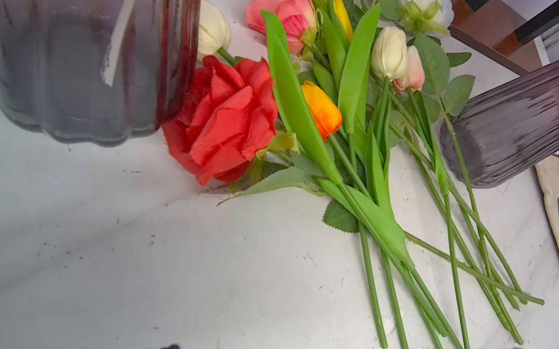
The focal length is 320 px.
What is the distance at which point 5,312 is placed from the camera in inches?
6.83

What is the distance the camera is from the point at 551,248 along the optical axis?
0.395 metres

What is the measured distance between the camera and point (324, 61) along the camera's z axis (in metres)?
0.296

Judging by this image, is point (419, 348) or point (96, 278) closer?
point (96, 278)

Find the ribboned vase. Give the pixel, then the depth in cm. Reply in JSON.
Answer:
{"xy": [58, 13], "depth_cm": 13.4}

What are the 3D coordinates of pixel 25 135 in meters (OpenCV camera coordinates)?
(-0.130, -0.019, 0.203)

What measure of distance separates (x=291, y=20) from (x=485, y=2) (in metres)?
0.421

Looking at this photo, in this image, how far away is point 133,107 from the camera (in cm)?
18.1

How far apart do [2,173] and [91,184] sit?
0.117 ft

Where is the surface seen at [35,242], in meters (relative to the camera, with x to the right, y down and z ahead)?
(-0.116, 0.032, 0.187)

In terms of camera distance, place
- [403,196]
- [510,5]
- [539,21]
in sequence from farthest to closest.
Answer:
[510,5], [539,21], [403,196]

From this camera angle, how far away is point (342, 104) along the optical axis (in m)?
0.270

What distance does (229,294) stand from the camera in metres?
0.212

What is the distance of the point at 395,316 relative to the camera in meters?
0.251

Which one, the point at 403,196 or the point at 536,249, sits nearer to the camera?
the point at 403,196

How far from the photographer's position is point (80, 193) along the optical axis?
202 mm

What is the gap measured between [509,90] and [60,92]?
0.353 m

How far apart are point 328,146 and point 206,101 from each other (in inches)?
3.85
